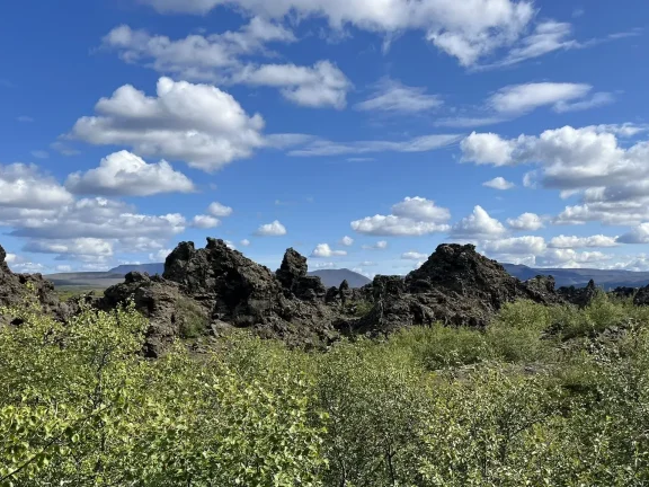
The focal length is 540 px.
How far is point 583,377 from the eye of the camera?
1398 inches

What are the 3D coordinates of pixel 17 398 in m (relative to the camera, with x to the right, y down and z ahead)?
(-12.93, 6.54, 22.81)

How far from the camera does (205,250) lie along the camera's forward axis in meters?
73.6

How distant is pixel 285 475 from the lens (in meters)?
10.4

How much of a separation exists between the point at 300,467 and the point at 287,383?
4.64 metres

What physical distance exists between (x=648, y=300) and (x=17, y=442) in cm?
8000

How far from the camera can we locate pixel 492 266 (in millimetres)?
79539

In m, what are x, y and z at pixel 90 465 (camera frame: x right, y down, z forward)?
(-5.35, 5.08, 12.39)

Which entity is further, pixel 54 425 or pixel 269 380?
pixel 269 380

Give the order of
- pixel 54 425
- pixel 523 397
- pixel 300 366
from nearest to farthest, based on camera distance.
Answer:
pixel 54 425 < pixel 523 397 < pixel 300 366

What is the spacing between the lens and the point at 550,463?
13.9 metres

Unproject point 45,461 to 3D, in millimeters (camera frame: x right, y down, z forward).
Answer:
(-4952, 3876, 9611)

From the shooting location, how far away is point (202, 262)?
71577 mm

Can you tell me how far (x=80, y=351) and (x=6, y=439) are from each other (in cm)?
1252

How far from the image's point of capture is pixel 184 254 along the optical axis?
239ft

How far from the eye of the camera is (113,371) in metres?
20.4

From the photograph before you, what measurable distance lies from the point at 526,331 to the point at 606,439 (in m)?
38.8

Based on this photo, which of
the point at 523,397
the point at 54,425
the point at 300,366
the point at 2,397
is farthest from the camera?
the point at 300,366

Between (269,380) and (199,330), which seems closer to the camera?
(269,380)

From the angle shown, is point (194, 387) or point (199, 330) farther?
point (199, 330)

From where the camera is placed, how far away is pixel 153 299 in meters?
60.7

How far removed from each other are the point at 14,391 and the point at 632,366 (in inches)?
1030

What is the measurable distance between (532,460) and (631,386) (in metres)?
10.9
